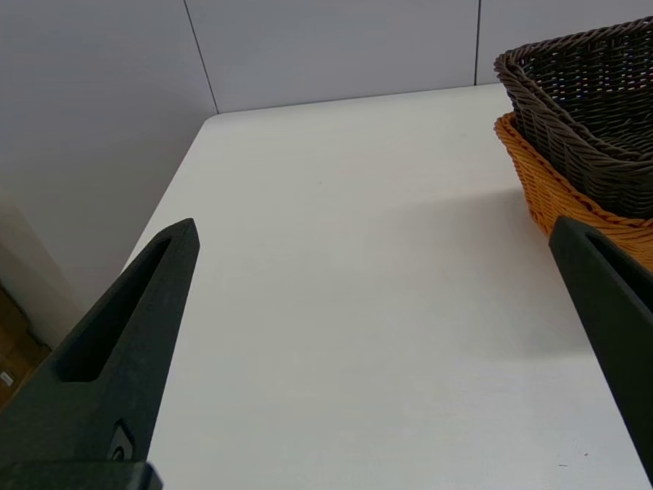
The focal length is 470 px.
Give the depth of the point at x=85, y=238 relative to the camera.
I'd estimate 0.859 metres.
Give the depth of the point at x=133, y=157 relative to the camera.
I'd estimate 0.751 metres.
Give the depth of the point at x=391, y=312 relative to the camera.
I'd estimate 0.383 metres.
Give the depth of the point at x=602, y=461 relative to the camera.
I'd estimate 0.275 metres.
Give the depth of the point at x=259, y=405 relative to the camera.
I'd estimate 0.334 metres.
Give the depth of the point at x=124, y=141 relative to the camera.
I'd estimate 0.734 metres.
